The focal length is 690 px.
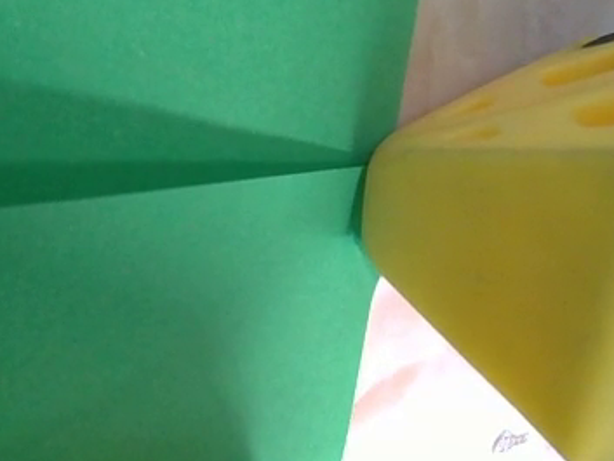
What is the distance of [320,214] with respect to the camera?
0.284 ft

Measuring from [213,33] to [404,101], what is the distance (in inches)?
1.25

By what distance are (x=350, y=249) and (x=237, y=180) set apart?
0.022 metres

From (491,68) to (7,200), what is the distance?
7.1 cm

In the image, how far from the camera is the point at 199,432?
83 millimetres

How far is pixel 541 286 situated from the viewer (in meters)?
0.062

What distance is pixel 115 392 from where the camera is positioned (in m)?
0.074

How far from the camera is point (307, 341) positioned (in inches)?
3.62

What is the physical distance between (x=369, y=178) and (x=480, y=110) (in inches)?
0.62

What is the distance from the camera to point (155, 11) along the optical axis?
0.065 m

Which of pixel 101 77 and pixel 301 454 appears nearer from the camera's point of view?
pixel 101 77

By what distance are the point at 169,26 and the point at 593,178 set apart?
40 mm

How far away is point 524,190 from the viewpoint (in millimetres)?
64

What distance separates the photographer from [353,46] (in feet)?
0.274

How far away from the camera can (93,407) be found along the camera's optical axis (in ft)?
0.237

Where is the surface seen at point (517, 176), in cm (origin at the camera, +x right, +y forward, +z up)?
(1.9, 6.4, 0.5)

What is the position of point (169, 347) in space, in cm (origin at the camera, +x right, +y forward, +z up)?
(-1.6, 7.7, -1.3)

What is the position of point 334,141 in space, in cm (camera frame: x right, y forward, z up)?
(0.3, 8.5, 1.1)

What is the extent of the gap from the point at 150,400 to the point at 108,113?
33 millimetres

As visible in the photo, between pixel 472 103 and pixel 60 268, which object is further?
pixel 472 103
